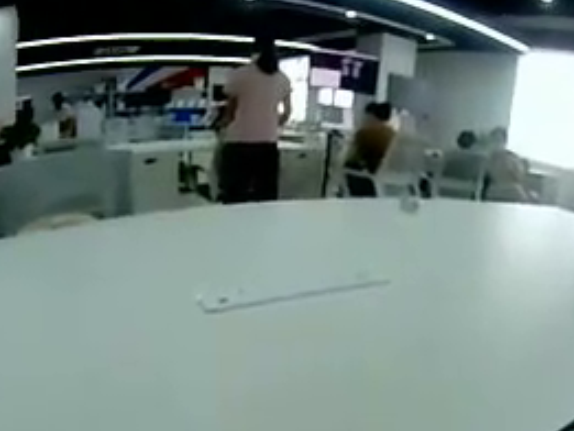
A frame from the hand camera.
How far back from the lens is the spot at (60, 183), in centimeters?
It's about 115.5 cm away.
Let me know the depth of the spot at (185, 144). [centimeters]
I'd estimate 353.0 cm.
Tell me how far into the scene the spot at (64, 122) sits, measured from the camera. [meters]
The depth is 5.354 m.
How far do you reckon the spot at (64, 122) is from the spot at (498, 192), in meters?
Around 4.916 m, point to point.
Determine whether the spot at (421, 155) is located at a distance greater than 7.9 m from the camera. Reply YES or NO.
NO.
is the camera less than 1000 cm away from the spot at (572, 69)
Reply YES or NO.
YES.
